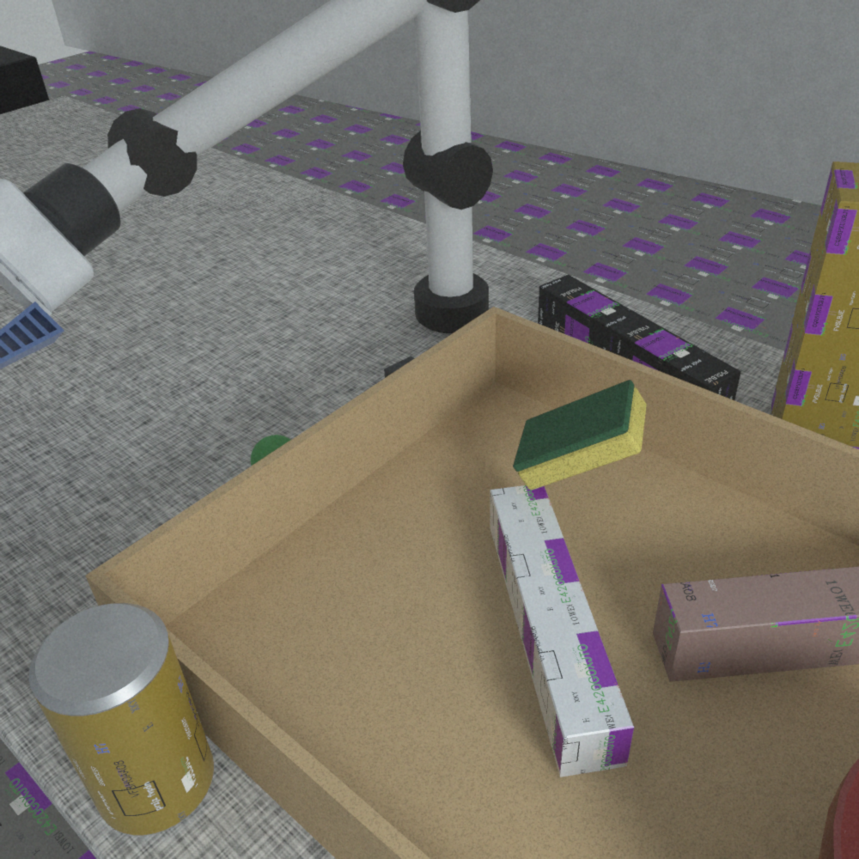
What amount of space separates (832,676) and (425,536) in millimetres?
281

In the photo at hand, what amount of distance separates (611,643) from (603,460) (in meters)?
0.12

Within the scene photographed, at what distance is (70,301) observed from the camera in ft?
3.09

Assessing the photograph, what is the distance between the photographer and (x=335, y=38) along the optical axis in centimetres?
68.6

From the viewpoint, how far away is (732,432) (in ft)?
2.08

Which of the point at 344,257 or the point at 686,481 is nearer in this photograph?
the point at 686,481

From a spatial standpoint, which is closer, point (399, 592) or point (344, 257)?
point (399, 592)

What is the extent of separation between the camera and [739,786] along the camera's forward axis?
1.558ft

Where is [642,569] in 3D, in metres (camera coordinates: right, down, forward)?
(0.149, 0.097, 0.601)

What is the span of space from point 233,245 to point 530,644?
2.252 ft

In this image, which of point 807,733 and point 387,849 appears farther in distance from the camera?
point 807,733

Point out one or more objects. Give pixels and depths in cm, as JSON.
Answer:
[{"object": "box", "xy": [559, 636], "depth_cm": 51.0}, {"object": "sponge", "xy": [581, 435], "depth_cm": 57.7}]

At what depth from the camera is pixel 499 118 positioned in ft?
10.80

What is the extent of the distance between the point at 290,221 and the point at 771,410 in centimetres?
62.9

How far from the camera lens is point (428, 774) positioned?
1.603 feet

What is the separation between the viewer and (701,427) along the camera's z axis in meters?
0.65

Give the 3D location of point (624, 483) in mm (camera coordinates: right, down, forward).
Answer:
(152, 42, 671)

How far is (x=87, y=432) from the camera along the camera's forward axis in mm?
757
